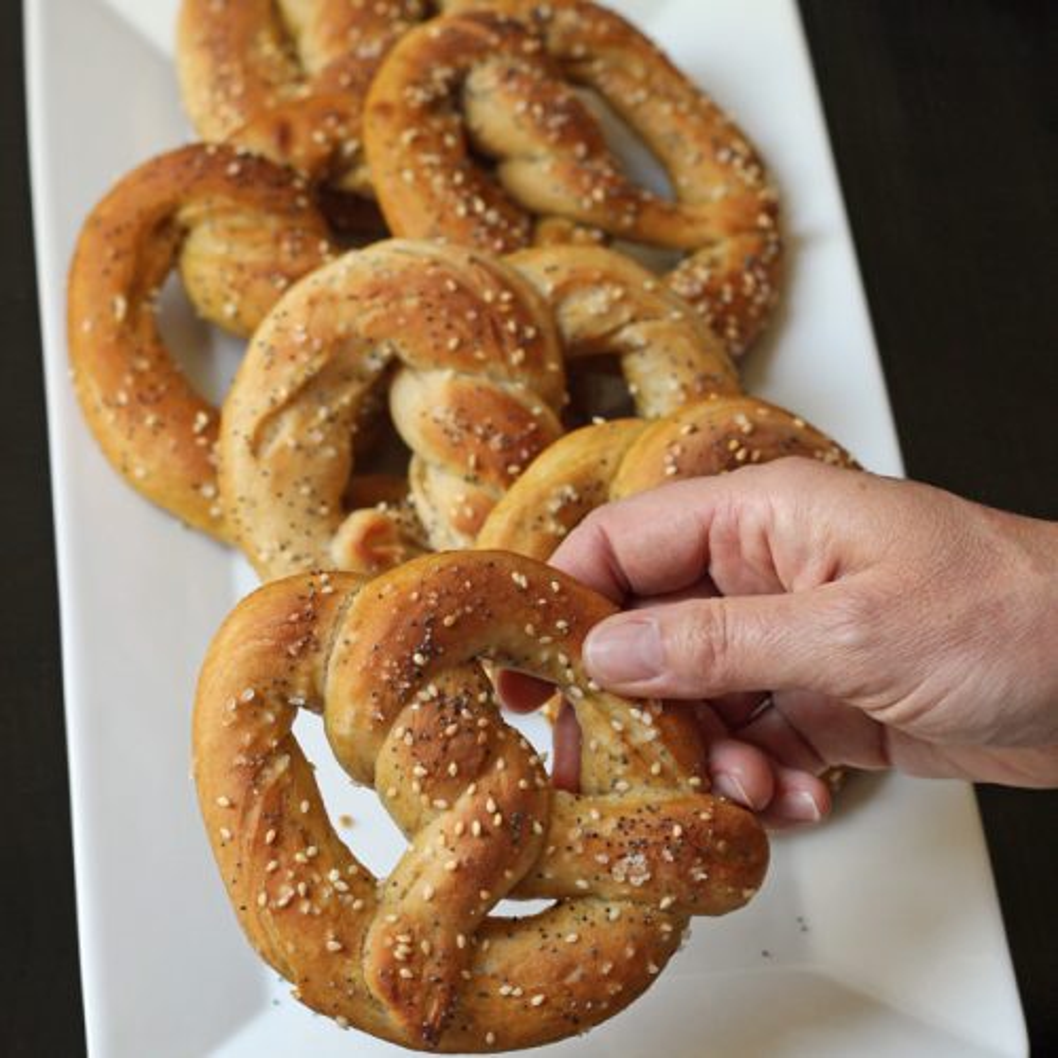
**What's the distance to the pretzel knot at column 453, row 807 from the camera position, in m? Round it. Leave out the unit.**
0.46

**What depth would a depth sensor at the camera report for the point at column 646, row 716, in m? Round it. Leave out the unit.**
0.47

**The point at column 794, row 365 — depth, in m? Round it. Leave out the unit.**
0.59

